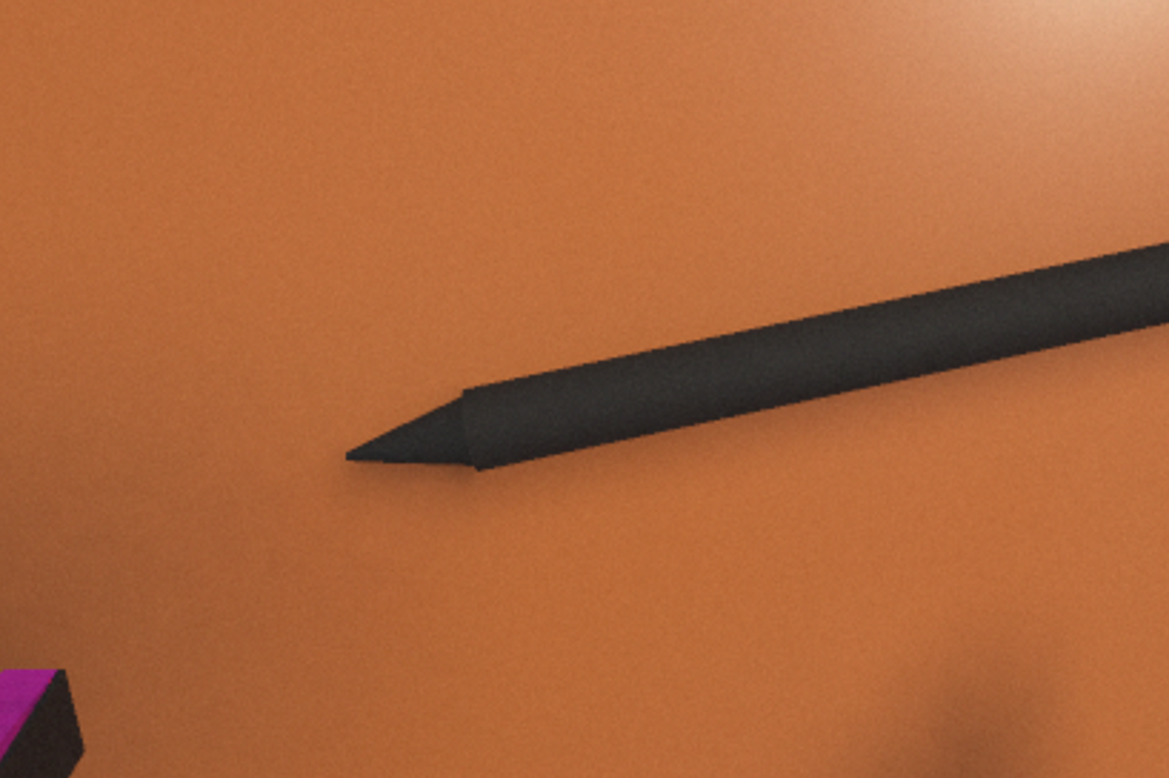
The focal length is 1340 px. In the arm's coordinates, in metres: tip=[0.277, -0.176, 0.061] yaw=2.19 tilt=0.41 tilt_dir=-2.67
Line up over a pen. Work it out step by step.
Pen: at (973, 324)
Going straight down, the gripper lands at: (703, 553)
Offset right in the image ≈ 0.029 m
Offset up in the image ≈ 0.027 m
Image right, in the arm's axes = (cos(yaw), sin(yaw)) = (cos(2.19), sin(2.19)) = (-0.580, 0.814)
Image up, in the arm's axes = (-sin(yaw), cos(yaw)) = (-0.814, -0.580)
Move = offset right · image right + offset up · image up = 0.029 · (-0.580, 0.814) + 0.027 · (-0.814, -0.580) = (-0.039, 0.008) m
New position = tip + move = (0.277, -0.176) + (-0.039, 0.008) = (0.238, -0.168) m
Distance to move = √((-0.039)² + 0.008²) = 0.040 m
Lined up before the move (within 0.02 m)? 0.040 ≥ 0.02, so no
